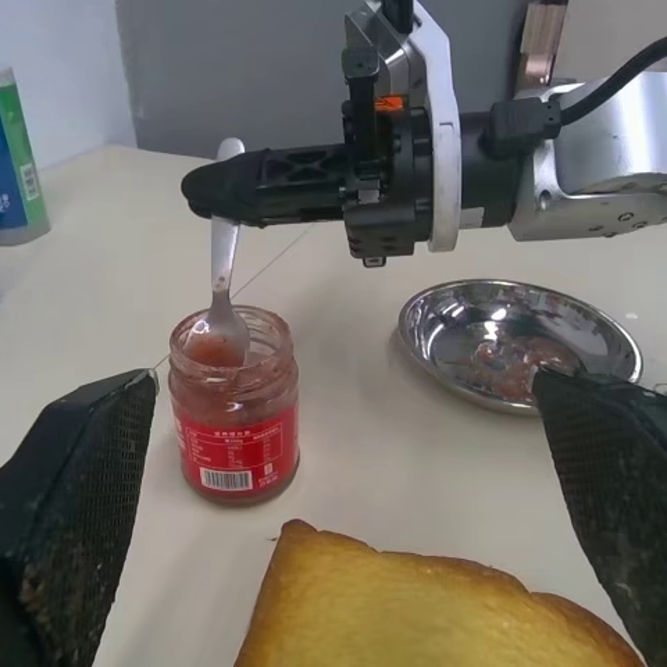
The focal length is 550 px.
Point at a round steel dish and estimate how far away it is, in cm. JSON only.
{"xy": [520, 342], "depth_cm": 35.6}
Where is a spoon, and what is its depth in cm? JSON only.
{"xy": [223, 273], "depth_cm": 23.1}
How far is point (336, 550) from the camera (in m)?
0.212
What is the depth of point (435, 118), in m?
0.195
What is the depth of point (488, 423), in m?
0.300
